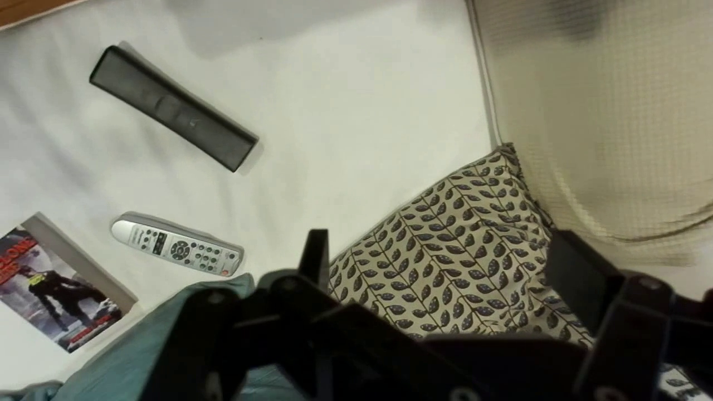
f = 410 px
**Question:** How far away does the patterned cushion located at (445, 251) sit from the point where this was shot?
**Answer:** That's 52.0 centimeters.

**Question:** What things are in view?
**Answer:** A long black object, a silver remote control, a case with a colourful picture cover, a leaf-patterned cushion, teal fabric and a pale textured item lie on or around a white surface.

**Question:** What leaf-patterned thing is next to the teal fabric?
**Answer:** Cushion

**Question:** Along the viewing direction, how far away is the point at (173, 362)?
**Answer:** Looks like 8.6 centimeters.

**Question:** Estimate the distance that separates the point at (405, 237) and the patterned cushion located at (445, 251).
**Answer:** roughly 5.8 centimeters

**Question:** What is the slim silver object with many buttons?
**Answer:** It is a remote control.

